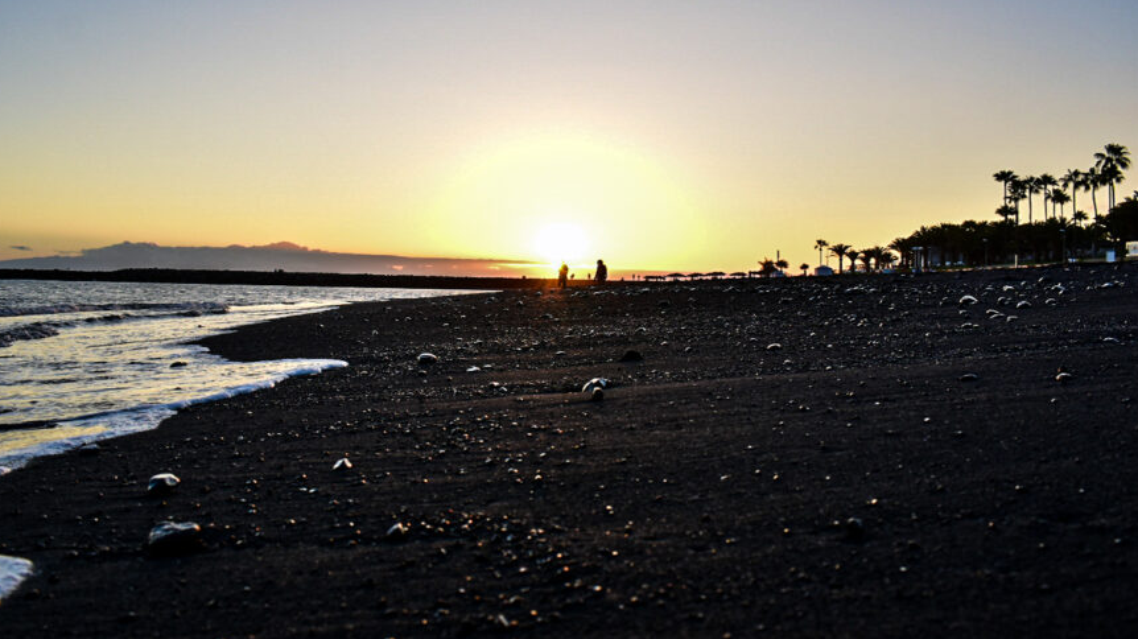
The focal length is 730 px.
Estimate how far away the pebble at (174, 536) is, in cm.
441.8
